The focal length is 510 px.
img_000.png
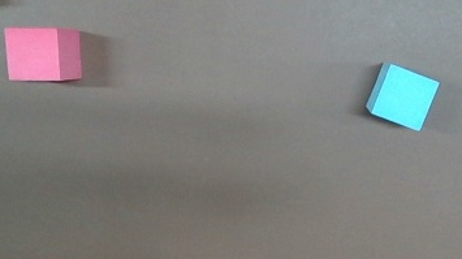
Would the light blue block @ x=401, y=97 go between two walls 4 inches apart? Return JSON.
{"answer": true}
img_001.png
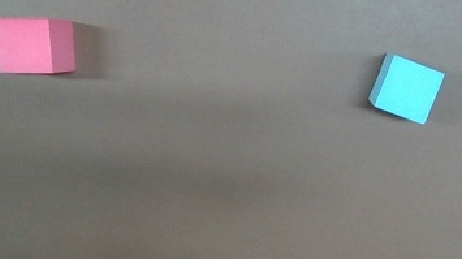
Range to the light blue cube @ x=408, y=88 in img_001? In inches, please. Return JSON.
{"answer_in": 21.2}
